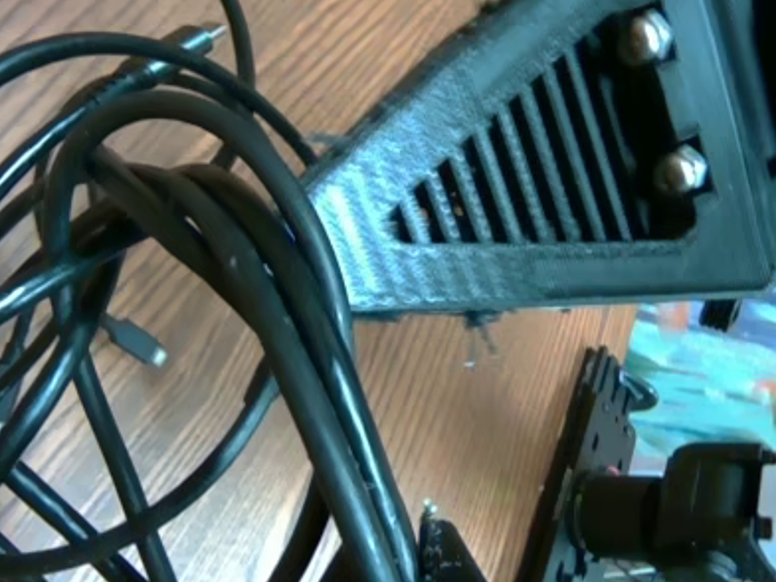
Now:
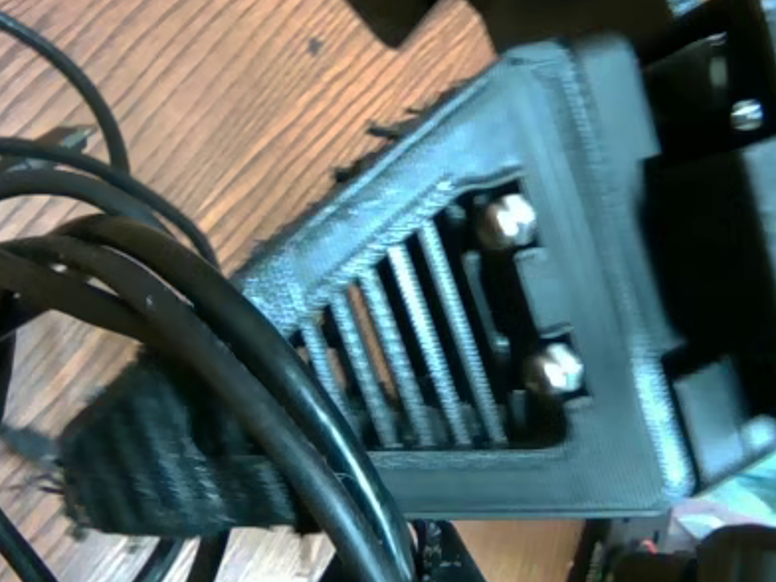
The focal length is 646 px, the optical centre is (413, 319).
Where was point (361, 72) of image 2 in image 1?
[353, 6]
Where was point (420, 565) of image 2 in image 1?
on the gripper
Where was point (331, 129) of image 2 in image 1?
[324, 61]
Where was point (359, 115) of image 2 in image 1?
[350, 49]
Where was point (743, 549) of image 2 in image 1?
[703, 464]
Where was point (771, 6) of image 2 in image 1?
out of view
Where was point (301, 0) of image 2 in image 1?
out of view
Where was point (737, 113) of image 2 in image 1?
out of view
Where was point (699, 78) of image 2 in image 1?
moved
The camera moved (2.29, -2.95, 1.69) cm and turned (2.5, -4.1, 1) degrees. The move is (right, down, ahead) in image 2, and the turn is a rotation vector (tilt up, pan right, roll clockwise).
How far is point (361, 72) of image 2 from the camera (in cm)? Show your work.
Same point in image 1: (353, 6)
Lens distortion: small
With the camera's turn undone = (353, 6) rotated by (-2.5, 4.1, -1) degrees = (395, 42)
Parallax in x = 395 - 361 = 34 px
Pixels from centre = 395 - 413 = -18 px
Depth = (focal length * move right - pixels from centre * move ahead) / parallax = (646 * 2.29 - (-18) * 1.69) / 34 = (1479.34 - (-30.42)) / 34 = 1509.76 / 34 = 44.4 cm
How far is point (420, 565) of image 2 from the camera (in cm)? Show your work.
Same point in image 1: it moves with the camera, so can't triangulate
Estimated depth: about 7.7 cm
